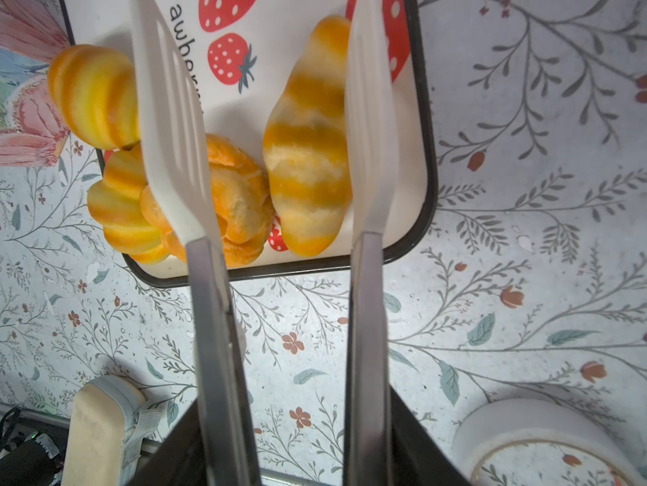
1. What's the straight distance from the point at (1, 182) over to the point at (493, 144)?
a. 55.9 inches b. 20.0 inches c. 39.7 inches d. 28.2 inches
b
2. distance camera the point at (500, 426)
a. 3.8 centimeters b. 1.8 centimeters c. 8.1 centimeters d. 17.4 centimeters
d
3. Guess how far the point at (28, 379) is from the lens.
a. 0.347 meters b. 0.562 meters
a
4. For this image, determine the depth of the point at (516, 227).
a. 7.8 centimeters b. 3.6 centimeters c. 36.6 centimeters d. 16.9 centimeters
d
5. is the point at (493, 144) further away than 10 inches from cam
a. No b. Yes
a
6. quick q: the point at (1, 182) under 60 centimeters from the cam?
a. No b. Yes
b
